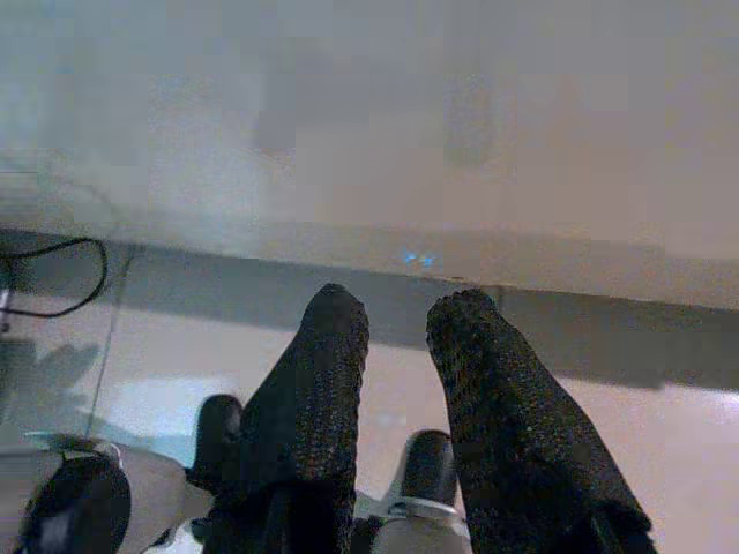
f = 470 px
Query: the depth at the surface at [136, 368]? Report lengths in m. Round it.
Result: 0.68 metres
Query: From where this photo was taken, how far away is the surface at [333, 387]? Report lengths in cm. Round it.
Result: 7 centimetres
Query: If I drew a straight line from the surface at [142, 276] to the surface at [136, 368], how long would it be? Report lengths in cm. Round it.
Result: 14 centimetres
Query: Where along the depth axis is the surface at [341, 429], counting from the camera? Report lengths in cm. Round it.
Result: 6 centimetres
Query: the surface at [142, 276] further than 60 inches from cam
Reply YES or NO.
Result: NO
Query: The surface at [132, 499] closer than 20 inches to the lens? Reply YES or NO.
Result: YES
